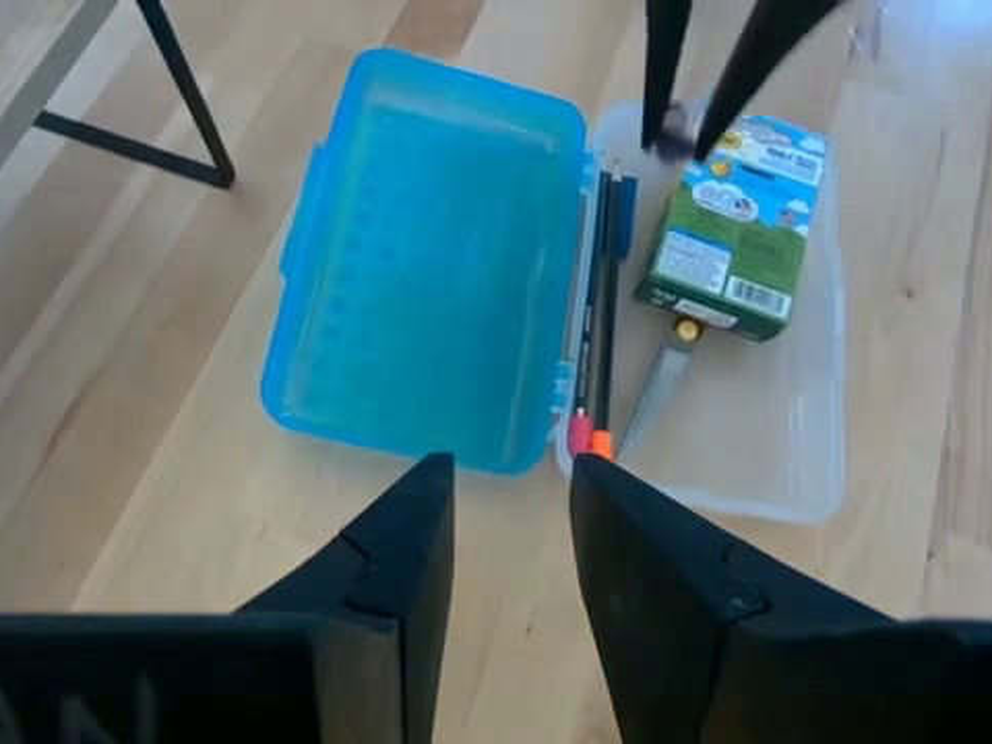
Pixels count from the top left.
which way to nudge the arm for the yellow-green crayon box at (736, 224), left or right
right

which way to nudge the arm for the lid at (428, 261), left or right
left

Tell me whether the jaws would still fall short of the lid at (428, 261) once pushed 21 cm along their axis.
Yes

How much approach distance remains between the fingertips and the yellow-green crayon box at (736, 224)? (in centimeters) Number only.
25.0

